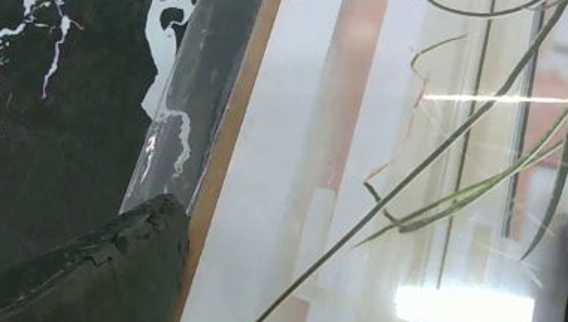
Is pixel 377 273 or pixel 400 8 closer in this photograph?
pixel 377 273

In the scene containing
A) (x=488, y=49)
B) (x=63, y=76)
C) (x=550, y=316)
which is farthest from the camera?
(x=63, y=76)

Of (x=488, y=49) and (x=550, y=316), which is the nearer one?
(x=550, y=316)

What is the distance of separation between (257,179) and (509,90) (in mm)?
68

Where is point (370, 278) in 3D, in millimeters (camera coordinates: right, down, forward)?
(20, 27, 150)

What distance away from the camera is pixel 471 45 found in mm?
164

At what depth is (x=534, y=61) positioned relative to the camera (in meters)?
0.160

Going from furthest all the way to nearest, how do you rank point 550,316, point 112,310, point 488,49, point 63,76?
point 63,76, point 488,49, point 550,316, point 112,310

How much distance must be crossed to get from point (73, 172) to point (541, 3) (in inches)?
5.14

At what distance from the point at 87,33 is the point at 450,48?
0.330 ft

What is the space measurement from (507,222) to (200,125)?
0.081 metres

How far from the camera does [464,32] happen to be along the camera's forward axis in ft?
0.544

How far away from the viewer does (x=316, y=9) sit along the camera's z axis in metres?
0.175

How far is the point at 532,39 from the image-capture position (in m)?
0.162

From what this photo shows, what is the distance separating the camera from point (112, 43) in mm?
186

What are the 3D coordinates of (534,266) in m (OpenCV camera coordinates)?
(0.058, 0.025, 0.144)

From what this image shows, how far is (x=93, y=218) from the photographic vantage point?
0.557ft

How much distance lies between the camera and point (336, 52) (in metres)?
0.170

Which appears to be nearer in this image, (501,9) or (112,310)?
(112,310)

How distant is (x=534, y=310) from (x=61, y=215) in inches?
4.60

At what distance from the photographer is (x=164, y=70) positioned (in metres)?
0.180

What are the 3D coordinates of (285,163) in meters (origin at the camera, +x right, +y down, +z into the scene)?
(0.001, 0.000, 0.163)
